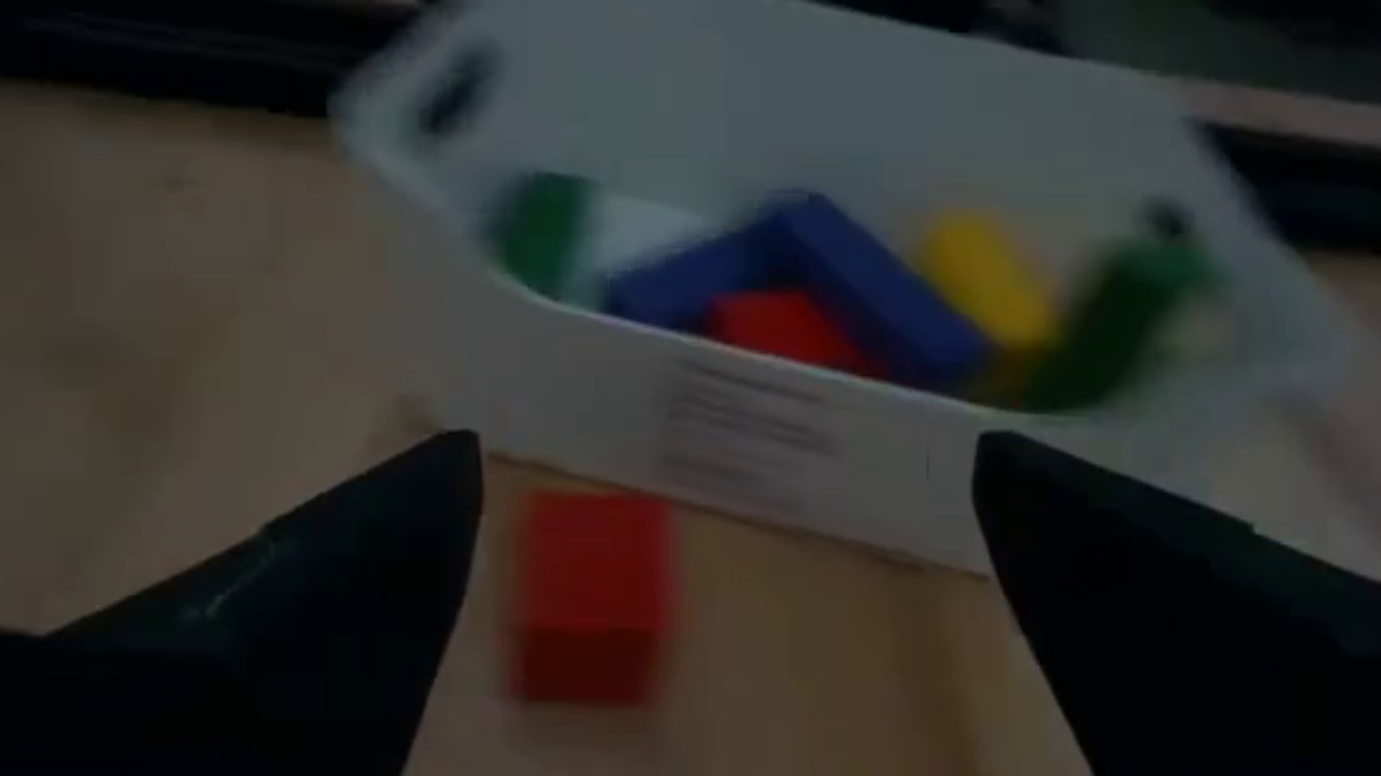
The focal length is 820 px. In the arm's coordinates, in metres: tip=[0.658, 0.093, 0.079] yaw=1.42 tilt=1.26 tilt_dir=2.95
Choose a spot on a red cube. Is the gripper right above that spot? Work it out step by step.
Red cube: pixel (586, 591)
Where the gripper would land: (666, 735)
Error right in the picture ≈ -0.018 m
Error up in the picture ≈ 0.011 m
Picture right, in the arm's axes = (cos(yaw), sin(yaw)) = (cos(1.42), sin(1.42)) = (0.150, 0.989)
Picture up, in the arm's axes = (-sin(yaw), cos(yaw)) = (-0.989, 0.150)
Move = error right × picture right + error up × picture up = -0.018 × (0.150, 0.989) + 0.011 × (-0.989, 0.150) = (-0.014, -0.016) m
Target = tip + move = (0.658, 0.093) + (-0.014, -0.016) = (0.644, 0.077) m
Distance to move = √((-0.014)² + (-0.016)²) = 0.021 m
Lined up (within 0.02 m)? 0.021 ≥ 0.02, so no
